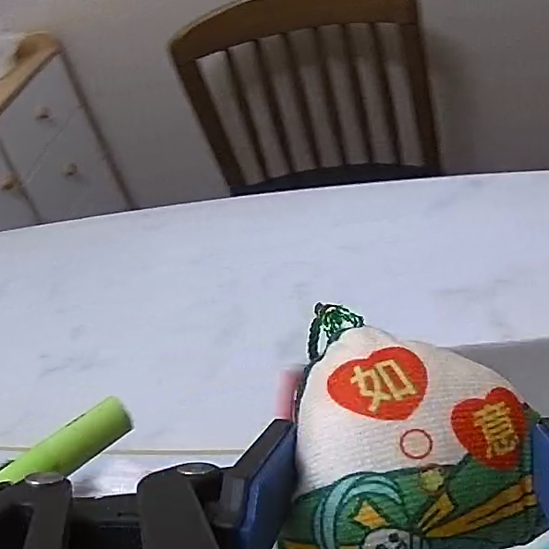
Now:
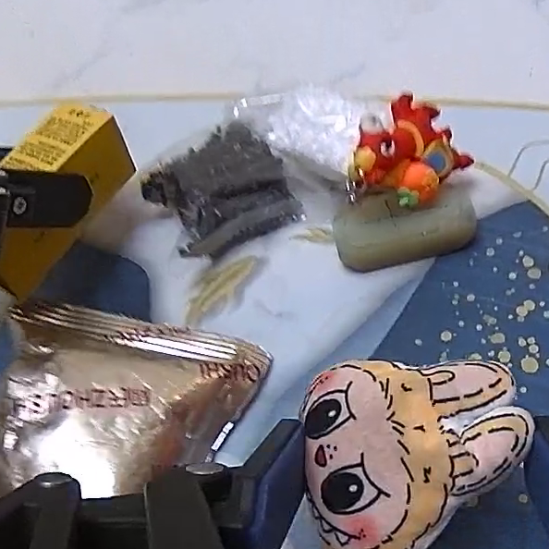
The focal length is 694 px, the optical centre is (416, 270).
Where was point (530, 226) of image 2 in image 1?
hidden
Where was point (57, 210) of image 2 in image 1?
out of view
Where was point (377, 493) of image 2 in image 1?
out of view
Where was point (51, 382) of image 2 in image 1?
out of view
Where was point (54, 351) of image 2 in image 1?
out of view
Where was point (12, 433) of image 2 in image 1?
out of view
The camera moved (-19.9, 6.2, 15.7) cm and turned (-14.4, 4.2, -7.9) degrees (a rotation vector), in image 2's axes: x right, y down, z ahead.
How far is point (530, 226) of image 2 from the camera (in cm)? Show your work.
Match in image 1: hidden, so can't triangulate
Depth ~ 26.0 cm
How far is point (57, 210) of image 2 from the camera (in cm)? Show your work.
Match in image 1: out of view, so can't triangulate
Depth ~ 20.5 cm
